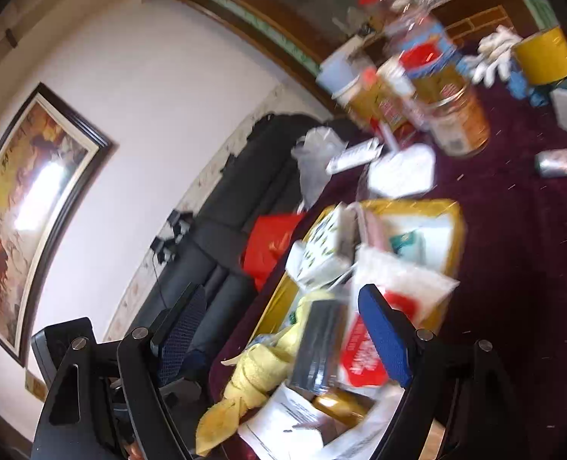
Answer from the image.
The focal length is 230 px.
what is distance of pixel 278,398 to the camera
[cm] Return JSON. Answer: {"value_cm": 15.7}
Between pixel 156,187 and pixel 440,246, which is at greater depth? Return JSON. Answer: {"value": "pixel 156,187"}
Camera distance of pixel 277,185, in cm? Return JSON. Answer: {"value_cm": 123.5}
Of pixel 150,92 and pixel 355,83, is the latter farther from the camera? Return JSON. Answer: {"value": false}
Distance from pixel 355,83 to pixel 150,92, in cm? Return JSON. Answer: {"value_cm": 140.3}
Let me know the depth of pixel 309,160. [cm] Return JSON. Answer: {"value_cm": 90.2}
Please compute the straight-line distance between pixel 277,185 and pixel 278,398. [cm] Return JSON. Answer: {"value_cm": 114.2}
